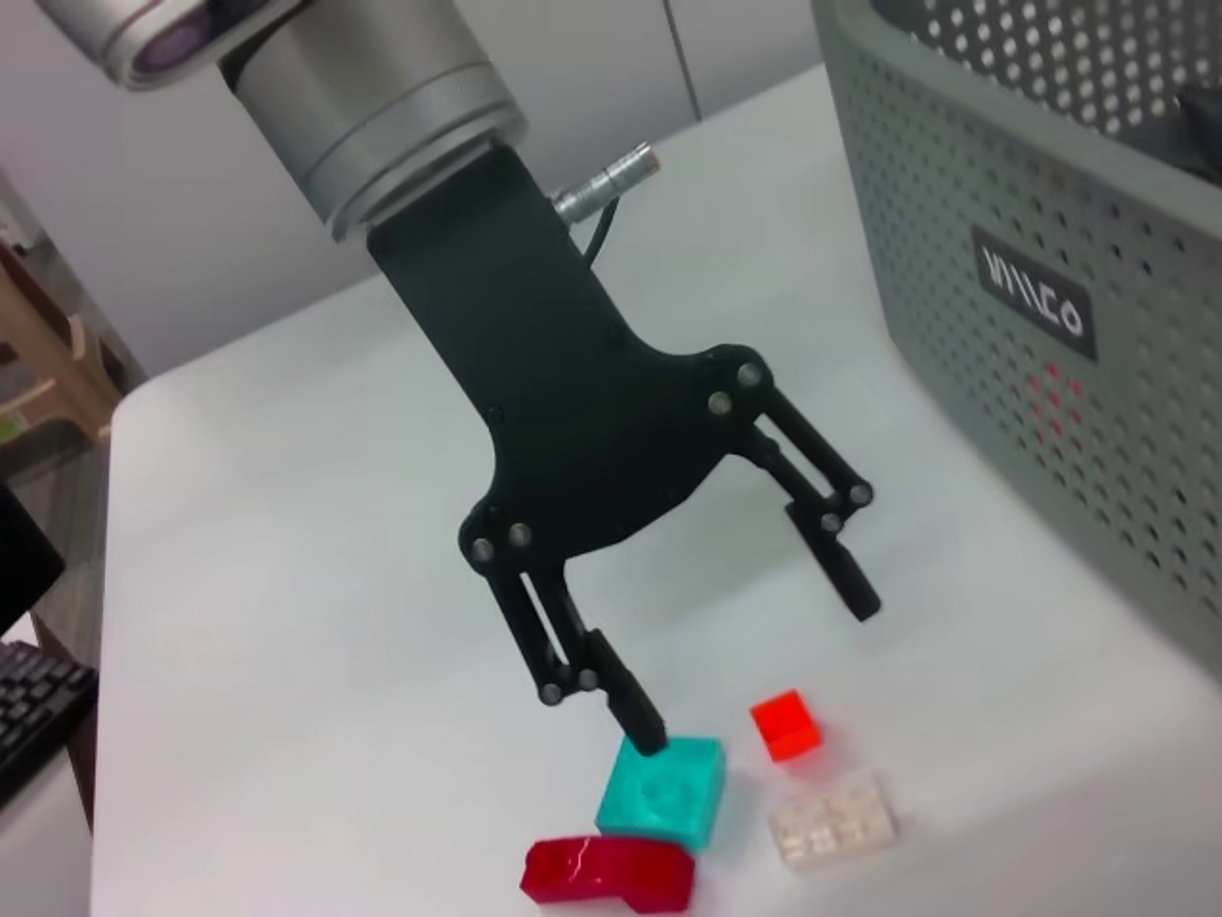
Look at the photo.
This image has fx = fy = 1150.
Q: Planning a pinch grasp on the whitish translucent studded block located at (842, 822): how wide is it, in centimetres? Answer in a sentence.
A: My estimate is 1.8 centimeters.
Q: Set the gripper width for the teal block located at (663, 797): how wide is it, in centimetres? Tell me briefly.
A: Around 3.2 centimeters, I'd say.
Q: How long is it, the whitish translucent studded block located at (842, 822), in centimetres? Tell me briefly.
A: Somewhere around 3.1 centimeters.
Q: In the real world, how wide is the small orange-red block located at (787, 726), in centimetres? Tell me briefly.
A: 1.6 centimeters
